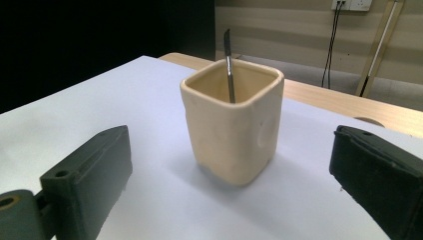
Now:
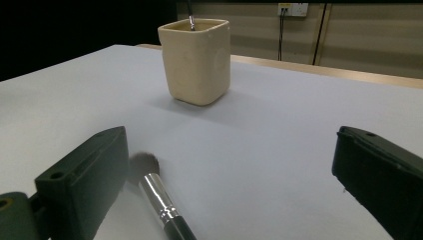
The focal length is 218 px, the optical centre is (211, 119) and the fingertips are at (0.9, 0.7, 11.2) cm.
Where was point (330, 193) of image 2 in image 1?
out of view
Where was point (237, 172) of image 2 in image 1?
out of view
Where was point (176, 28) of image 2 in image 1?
[207, 83]
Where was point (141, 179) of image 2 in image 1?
out of view
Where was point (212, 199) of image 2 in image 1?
out of view
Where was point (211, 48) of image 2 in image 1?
[255, 122]
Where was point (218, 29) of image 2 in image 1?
[267, 95]
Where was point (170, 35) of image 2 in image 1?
[196, 100]
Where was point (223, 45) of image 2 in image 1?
[272, 111]
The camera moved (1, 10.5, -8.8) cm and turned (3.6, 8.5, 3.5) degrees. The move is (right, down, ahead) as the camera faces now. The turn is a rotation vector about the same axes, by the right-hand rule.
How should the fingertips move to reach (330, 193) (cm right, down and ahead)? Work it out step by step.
In image 1: out of view, so can't triangulate
Depth by eye ≈ 18.9 cm
Right of the camera ≈ 10.5 cm
Down from the camera ≈ 6.5 cm
Offset = (right, down, depth) - fingertips = (10.5, 6.5, 18.9) - (0.9, 0.7, 11.2) = (9.6, 5.8, 7.7) cm
Between the fingers? no
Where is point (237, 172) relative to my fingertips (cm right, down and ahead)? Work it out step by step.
In image 1: out of view, so can't triangulate
Depth by eye ≈ 21.7 cm
Right of the camera = (x - centre x) * depth / focal length = (237 - 211) * 21.7 / 218 = 2.6 cm
Down from the camera = (y - centre y) * depth / focal length = (172 - 119) * 21.7 / 218 = 5.3 cm
Offset = (right, down, depth) - fingertips = (2.6, 5.3, 21.7) - (0.9, 0.7, 11.2) = (1.7, 4.6, 10.5) cm
Between the fingers? no
